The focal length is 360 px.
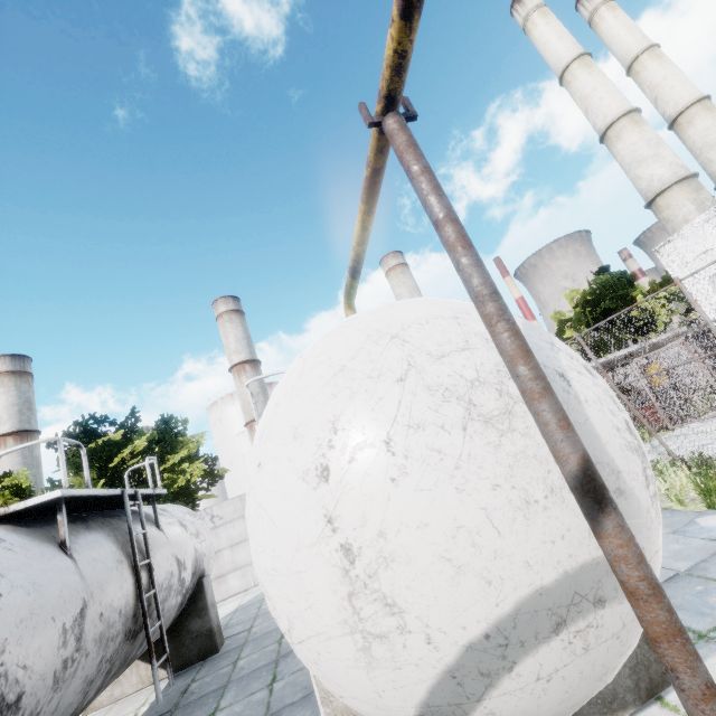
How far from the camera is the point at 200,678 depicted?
25.5 feet

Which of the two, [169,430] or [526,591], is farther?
[169,430]

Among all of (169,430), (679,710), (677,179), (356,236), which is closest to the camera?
(356,236)

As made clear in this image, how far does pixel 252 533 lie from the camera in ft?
8.00

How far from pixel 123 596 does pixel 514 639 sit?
251 inches

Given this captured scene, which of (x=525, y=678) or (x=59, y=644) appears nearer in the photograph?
(x=525, y=678)

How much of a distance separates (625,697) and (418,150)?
483 cm

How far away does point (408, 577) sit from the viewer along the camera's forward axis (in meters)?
1.81

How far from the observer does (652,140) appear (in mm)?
23875

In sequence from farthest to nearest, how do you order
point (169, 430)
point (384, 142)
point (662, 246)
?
1. point (662, 246)
2. point (169, 430)
3. point (384, 142)

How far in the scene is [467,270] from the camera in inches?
63.3

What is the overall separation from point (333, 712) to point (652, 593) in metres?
2.97

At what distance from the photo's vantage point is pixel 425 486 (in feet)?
6.14

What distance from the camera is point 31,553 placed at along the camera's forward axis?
14.7ft

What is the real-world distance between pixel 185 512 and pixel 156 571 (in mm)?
3734

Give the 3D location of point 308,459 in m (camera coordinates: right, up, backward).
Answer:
(-0.30, -0.61, -2.17)

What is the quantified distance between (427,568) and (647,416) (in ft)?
55.7

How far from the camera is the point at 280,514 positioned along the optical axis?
220 cm

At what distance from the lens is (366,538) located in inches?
74.5

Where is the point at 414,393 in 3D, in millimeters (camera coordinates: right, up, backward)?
(332, -207, -2105)

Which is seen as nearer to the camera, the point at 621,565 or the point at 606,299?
the point at 621,565

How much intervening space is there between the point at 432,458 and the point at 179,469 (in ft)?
60.9

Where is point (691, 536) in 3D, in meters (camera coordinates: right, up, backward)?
(5.33, -2.85, -5.71)
